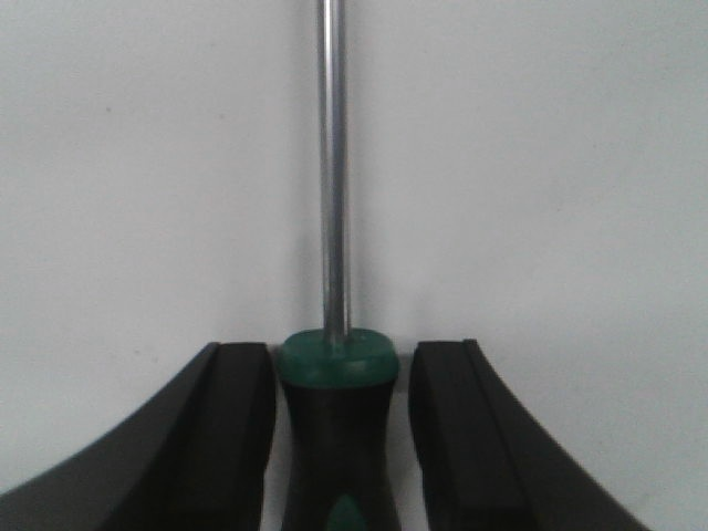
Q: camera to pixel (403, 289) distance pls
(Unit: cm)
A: The depth is 12.9cm.
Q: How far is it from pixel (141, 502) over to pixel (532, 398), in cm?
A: Around 9.9cm, point to point.
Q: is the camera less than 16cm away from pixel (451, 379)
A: Yes
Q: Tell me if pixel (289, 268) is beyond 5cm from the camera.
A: Yes
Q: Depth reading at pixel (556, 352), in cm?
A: Depth: 13.4cm.
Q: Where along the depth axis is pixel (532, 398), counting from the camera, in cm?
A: Roughly 13.4cm.
